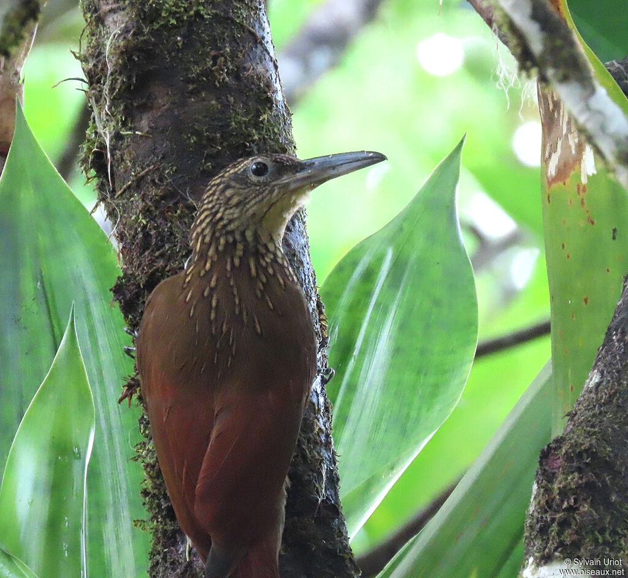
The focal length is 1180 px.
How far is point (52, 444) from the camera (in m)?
0.435
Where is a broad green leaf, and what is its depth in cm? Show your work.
Location: (399, 341)
Endpoints: (352, 532), (462, 143)
Span in pixels = √((462 - 352)² + (532 - 143)²) = 404 px
Real span ≈ 17.5 cm
Distance from the camera = focal length · real span / span in pixels = 1180 · 17.5 / 404 = 51.1 cm
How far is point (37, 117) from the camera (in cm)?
75.8
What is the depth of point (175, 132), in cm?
43.4
